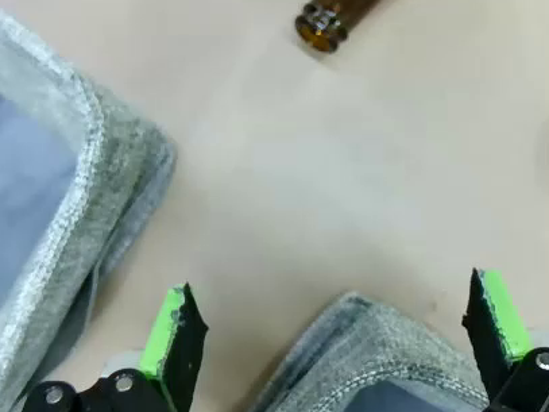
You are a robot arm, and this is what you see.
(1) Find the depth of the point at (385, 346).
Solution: 168 mm
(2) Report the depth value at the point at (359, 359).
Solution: 165 mm
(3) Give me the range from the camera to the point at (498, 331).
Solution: 109 mm
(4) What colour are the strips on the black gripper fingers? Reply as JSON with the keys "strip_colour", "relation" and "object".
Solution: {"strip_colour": "green", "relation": "on", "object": "black gripper fingers"}
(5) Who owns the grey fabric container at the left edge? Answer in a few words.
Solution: Can't tell from the photo.
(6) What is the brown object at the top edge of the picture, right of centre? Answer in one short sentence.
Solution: It is the neck of a brown bottle.
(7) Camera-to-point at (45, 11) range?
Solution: 251 mm
